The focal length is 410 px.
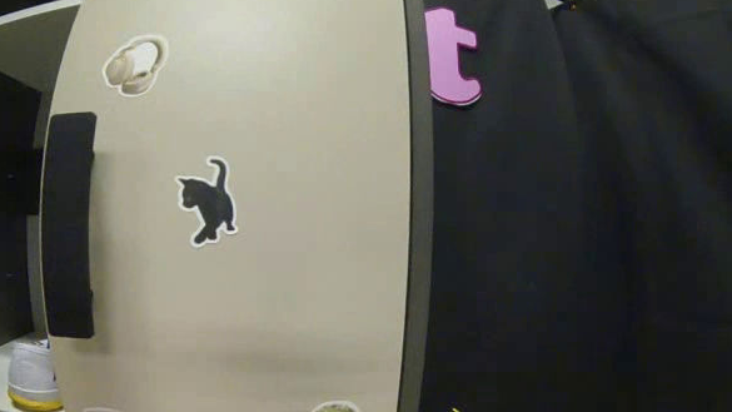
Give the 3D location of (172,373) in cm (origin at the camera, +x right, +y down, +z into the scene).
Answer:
(-12.6, 12.3, 21.6)

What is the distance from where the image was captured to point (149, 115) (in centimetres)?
22.4

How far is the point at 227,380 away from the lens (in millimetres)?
229

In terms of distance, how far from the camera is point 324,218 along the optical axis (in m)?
0.26

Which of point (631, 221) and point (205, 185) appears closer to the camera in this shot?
point (205, 185)

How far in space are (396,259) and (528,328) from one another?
2.271 feet

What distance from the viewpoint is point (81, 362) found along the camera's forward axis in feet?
0.64

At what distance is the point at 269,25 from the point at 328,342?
0.26 metres

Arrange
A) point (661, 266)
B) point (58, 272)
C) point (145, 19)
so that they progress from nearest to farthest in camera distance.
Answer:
point (58, 272), point (145, 19), point (661, 266)

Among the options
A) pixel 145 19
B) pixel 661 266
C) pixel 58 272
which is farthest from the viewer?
pixel 661 266

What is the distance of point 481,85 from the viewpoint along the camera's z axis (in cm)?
87.4

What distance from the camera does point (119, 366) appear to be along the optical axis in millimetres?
204

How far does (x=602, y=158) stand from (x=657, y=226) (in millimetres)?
232

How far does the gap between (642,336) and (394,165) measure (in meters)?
0.82

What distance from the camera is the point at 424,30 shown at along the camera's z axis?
0.30 meters

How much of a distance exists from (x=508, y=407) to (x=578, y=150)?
2.386 ft

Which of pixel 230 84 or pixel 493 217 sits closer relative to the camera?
pixel 230 84

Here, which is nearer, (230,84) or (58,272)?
(58,272)

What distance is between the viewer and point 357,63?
27.7 cm

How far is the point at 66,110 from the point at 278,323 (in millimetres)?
220

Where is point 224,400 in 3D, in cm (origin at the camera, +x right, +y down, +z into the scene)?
(-9.4, 14.8, 22.7)

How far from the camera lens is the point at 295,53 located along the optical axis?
10.33 inches

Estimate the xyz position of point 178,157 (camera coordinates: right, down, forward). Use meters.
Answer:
(-0.117, -0.038, 0.229)
